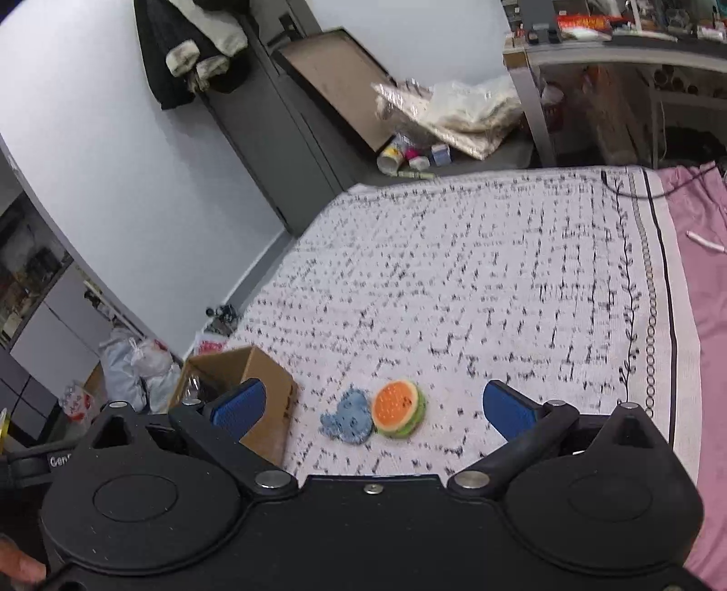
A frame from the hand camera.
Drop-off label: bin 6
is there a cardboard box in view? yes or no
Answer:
Yes
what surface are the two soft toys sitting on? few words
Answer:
Table with a white floral cloth
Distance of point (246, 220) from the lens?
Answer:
Roughly 1.609 m from the viewpoint.
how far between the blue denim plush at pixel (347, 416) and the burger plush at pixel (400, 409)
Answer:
About 0.068 m, straight-line.
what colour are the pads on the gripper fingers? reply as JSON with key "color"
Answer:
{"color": "blue"}
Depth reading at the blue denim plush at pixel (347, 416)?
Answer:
Maybe 0.350 m.
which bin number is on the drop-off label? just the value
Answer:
6
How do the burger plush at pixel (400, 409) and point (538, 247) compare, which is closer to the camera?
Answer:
The burger plush at pixel (400, 409), by the look of it.
